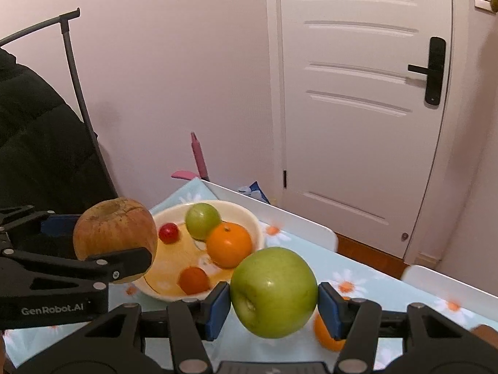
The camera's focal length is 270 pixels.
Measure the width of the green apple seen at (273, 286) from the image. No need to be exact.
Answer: around 0.04 m
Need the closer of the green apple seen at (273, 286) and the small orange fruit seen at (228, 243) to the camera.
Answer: the green apple
